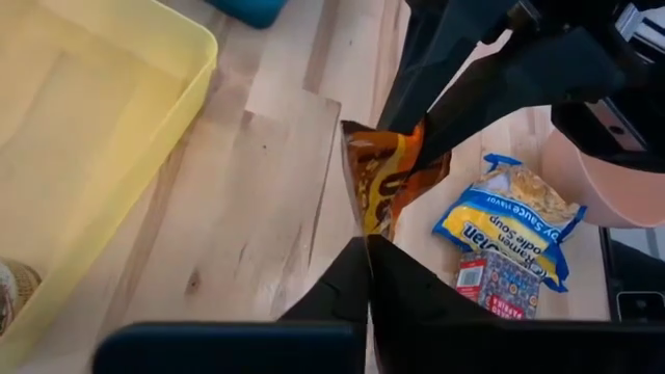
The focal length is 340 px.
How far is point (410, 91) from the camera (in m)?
0.116
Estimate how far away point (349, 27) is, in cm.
38.0
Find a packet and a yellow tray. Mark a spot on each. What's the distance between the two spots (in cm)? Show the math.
Packet: at (509, 217), depth ≈ 31.6 cm
Yellow tray: at (107, 60), depth ≈ 27.4 cm
Gap in the image plane ≈ 37.7 cm
Depth gap = 31.6 - 27.4 = 4.2 cm
Distance = √(gap in the image plane² + depth gap²) = √(37.7² + 4.2²) = 37.9 cm
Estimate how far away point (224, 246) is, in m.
0.262
